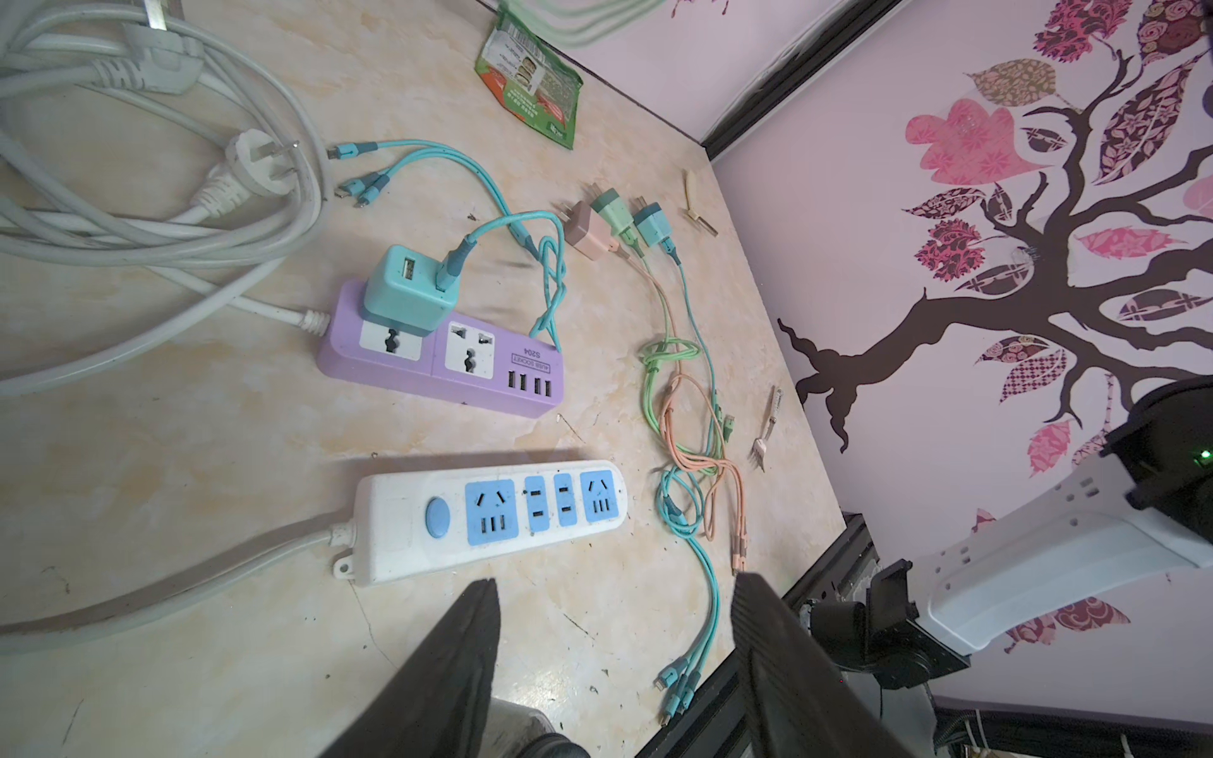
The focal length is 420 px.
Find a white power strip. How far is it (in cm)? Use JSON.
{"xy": [491, 518], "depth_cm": 26.3}
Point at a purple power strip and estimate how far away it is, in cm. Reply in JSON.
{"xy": [440, 354], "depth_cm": 27.3}
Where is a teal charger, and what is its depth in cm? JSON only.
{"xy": [409, 289], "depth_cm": 22.5}
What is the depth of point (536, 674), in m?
0.276
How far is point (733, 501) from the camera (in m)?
0.495
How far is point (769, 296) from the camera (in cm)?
84.6
